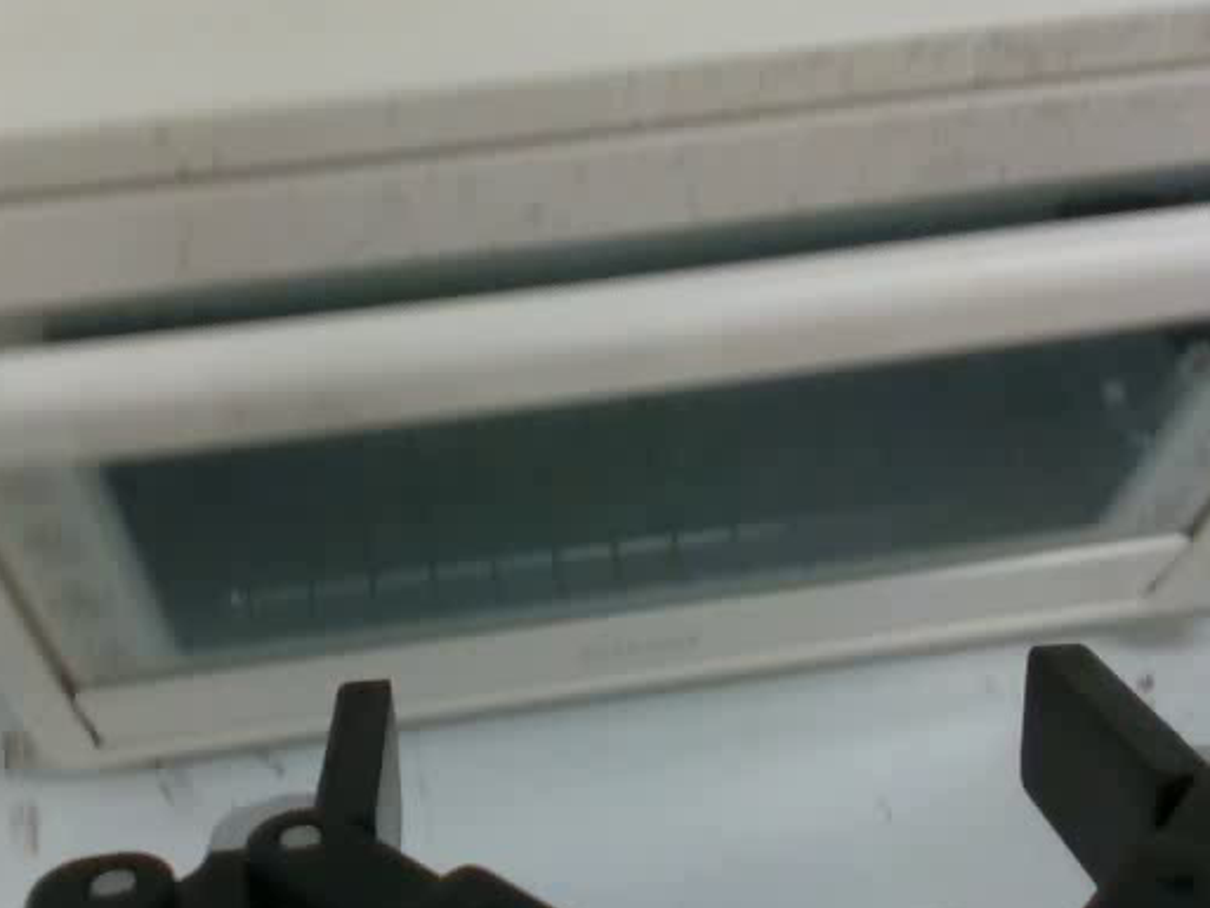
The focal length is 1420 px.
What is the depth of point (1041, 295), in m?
0.31
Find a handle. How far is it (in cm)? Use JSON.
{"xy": [222, 387], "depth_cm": 27.6}
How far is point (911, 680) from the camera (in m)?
0.58
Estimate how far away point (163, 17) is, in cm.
30.1
